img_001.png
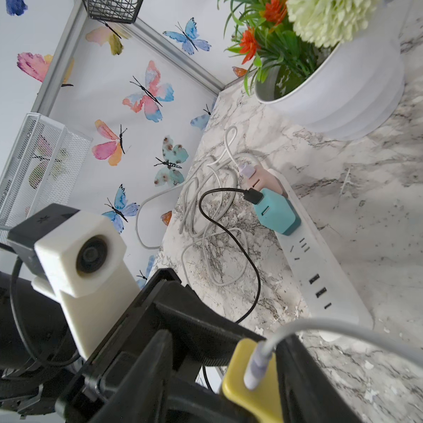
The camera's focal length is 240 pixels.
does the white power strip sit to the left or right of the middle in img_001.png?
right

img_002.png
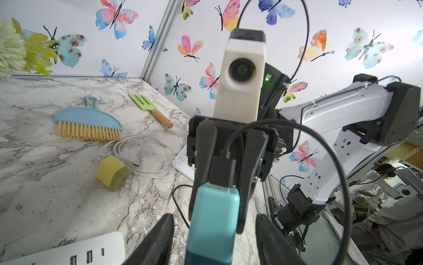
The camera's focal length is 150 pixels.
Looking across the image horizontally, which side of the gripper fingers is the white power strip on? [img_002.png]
left

